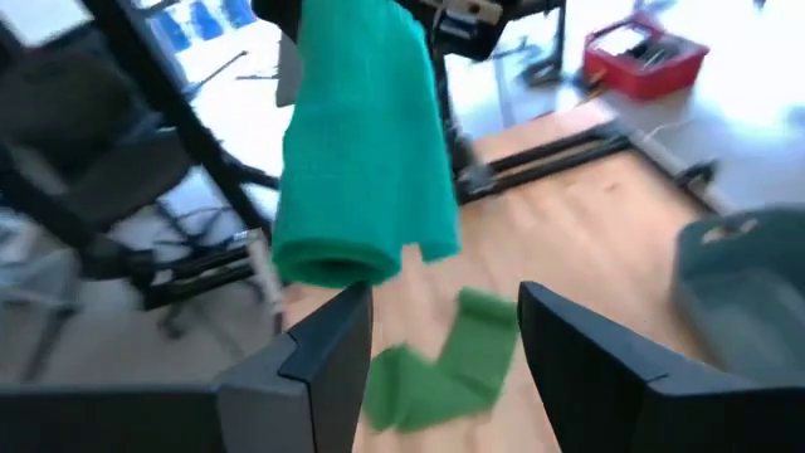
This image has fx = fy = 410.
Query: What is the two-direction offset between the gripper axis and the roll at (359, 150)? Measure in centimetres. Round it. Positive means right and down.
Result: (-2, -4)
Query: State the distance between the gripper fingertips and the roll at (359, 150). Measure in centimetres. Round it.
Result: 5
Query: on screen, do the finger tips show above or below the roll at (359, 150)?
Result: below
